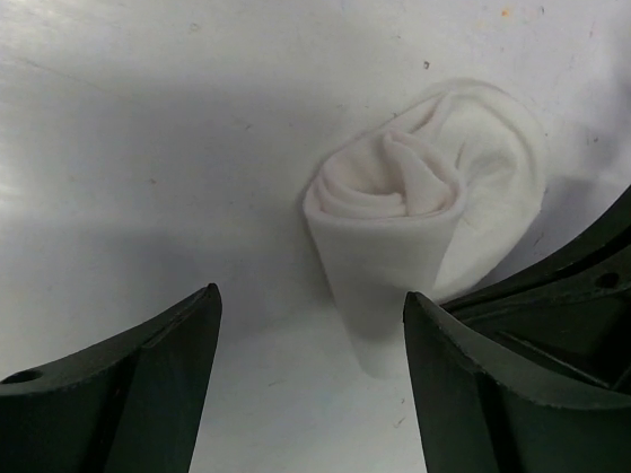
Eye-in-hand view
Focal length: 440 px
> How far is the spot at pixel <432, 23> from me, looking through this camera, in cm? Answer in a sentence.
The depth is 16.8 centimeters.
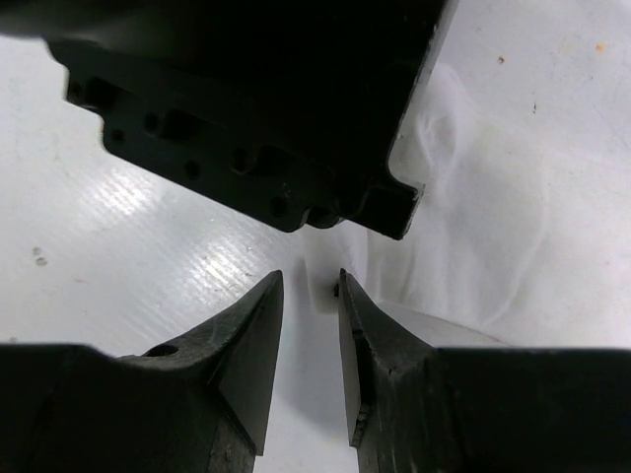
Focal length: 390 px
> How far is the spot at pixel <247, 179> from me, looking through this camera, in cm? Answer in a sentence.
The depth is 7.7 centimeters.
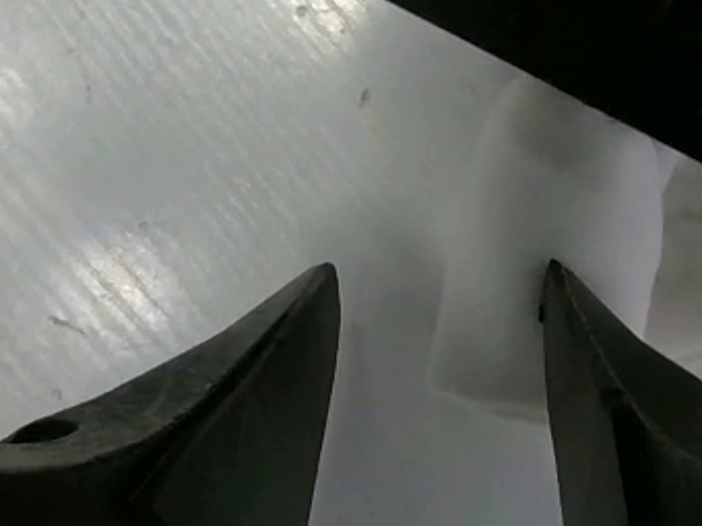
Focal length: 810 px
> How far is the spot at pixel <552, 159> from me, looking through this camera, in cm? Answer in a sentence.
The depth is 15.4 centimeters.
